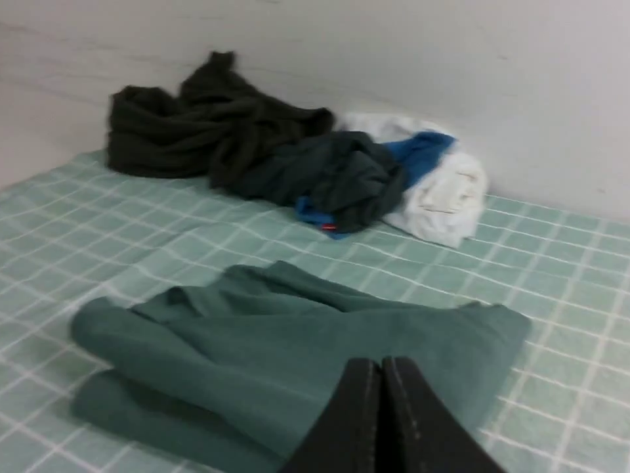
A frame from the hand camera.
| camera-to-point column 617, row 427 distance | 446 millimeters |
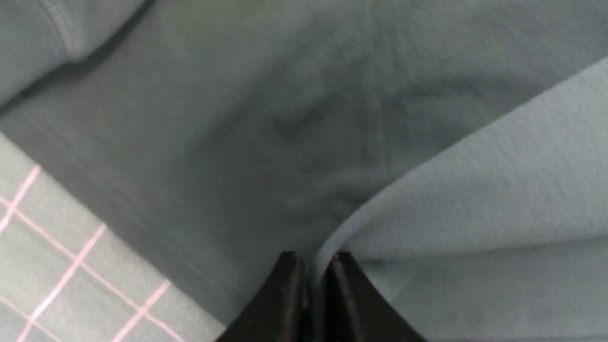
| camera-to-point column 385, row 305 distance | 87 millimeters |
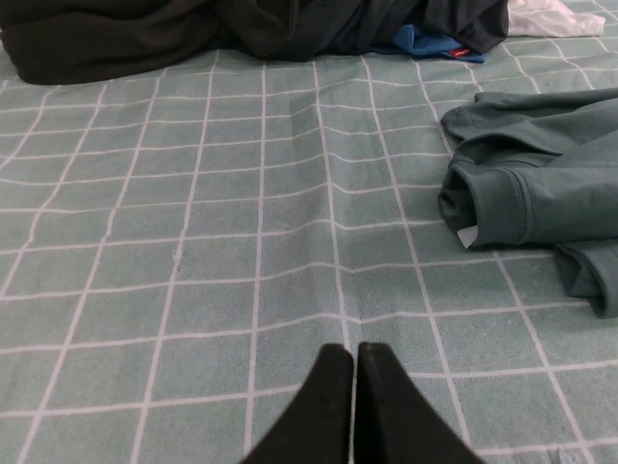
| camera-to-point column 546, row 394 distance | 255 millimeters |
